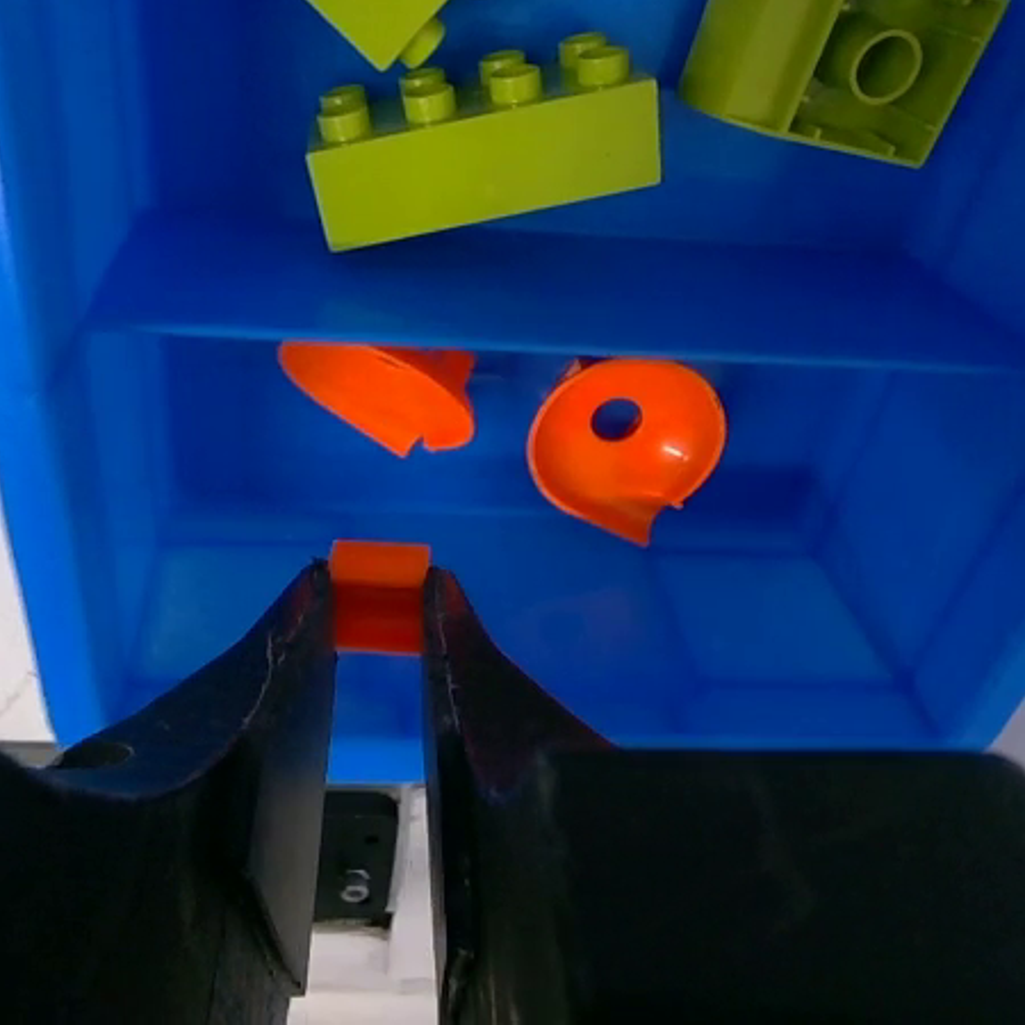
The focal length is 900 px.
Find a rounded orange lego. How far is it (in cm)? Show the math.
Position in the image: (627, 438)
Opposite edges: (547, 400), (704, 478)
Apparent size = √((704 - 547)² + (478 - 400)²) = 175 px
Real size ≈ 4.4 cm
Distance = focal length × real size / apparent size = 900 × 4.4 / 175 = 22.6 cm
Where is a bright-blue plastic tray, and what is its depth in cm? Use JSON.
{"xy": [900, 536], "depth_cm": 21.2}
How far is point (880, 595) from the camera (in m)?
0.218
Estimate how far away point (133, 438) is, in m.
0.189
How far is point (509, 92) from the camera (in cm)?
16.1
